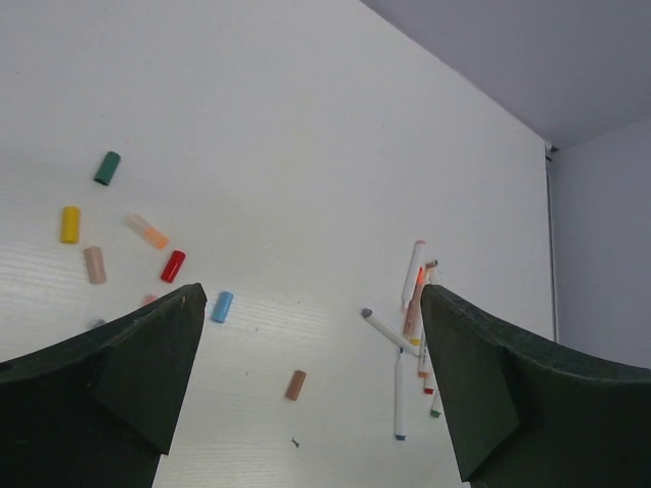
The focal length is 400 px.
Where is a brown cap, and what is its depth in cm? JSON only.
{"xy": [94, 258], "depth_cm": 34.0}
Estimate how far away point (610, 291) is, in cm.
73.9
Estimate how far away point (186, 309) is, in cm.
13.2
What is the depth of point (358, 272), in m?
0.508
